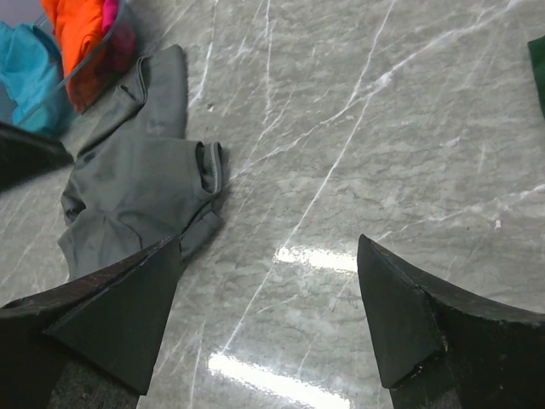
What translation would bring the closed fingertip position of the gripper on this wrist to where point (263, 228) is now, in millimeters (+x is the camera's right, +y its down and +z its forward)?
(-12, 9, 213)

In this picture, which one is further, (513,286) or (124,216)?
(124,216)

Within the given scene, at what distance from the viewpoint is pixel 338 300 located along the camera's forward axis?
0.30 metres

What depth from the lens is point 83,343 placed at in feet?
0.25

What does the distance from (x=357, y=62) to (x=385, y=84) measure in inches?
1.93

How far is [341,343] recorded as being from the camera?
0.29 meters

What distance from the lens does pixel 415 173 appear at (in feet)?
1.01

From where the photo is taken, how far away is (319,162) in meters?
0.36

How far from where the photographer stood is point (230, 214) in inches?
15.29

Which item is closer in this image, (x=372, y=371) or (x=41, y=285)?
(x=372, y=371)

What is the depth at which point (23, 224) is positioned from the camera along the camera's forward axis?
0.58 meters

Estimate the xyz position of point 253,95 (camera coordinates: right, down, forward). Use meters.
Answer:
(-0.034, -0.140, 0.435)

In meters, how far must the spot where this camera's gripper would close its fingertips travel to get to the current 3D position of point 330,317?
0.18

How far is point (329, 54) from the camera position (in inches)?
15.80

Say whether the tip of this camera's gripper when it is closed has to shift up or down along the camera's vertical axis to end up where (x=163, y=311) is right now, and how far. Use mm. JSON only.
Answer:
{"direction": "down", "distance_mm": 23}

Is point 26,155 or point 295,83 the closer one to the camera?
point 26,155

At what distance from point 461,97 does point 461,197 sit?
10.0cm

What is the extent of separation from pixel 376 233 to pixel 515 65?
19.8cm

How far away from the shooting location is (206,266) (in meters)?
0.38

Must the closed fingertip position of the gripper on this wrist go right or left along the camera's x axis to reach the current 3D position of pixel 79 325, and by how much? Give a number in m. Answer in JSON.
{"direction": "left", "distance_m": 0.040}

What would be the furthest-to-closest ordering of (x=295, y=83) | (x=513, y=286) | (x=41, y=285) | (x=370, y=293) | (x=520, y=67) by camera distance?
1. (x=41, y=285)
2. (x=295, y=83)
3. (x=520, y=67)
4. (x=513, y=286)
5. (x=370, y=293)

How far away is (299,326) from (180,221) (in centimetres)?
18.0

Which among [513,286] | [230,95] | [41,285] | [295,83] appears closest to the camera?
[513,286]

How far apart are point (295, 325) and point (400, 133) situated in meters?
0.21

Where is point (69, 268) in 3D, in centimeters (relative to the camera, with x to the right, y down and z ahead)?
(-30.1, 9.4, 47.3)

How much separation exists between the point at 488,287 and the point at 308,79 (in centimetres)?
28.9

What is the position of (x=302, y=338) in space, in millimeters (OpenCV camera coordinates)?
(21, 124, 305)
